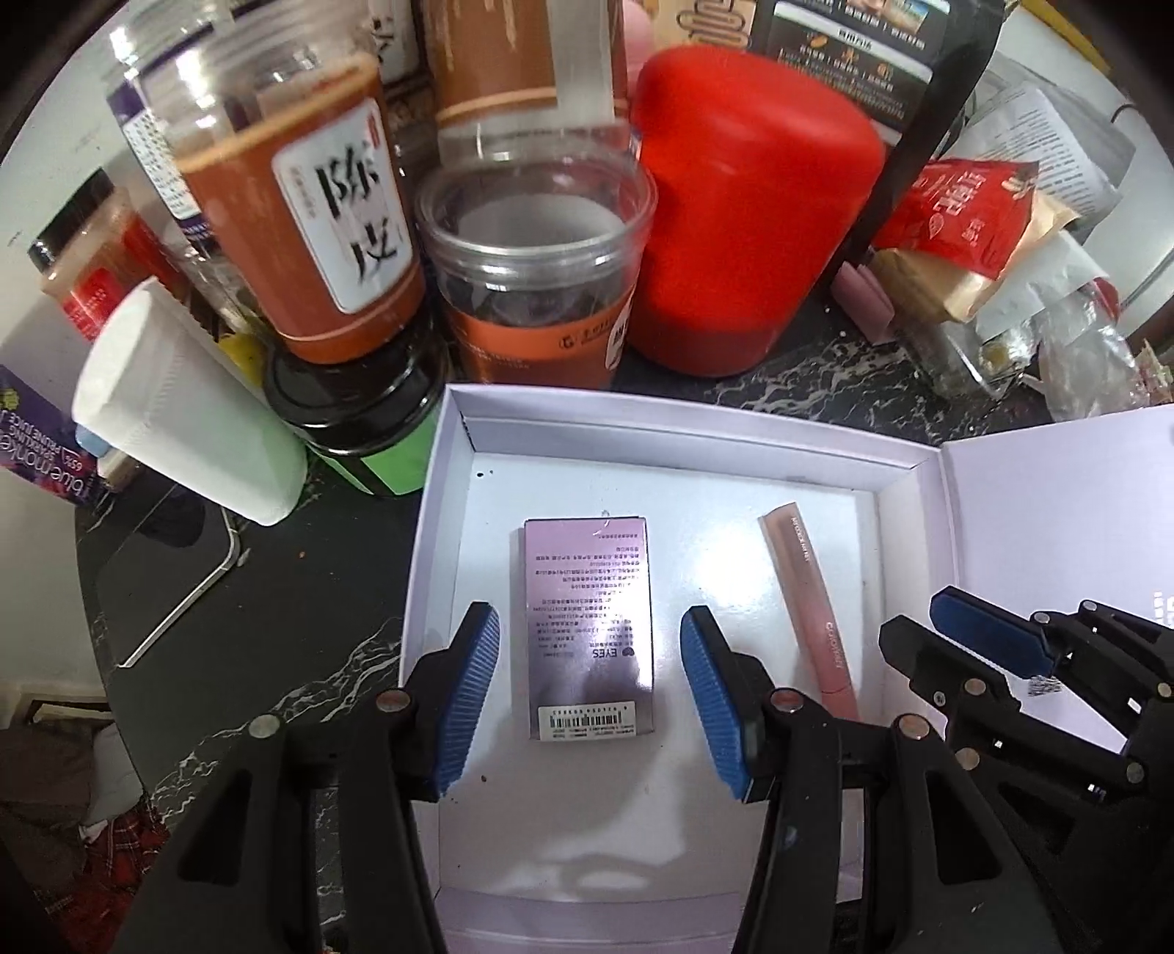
Prompt: how wide would u say the small purple carton @ [588, 601] is
Report lengths in inches.
Response: ~1.9 inches.

Prompt: how far away is the small purple carton @ [588, 601] from the camera in this shot
Report lengths in inches.
Response: ~6.8 inches.

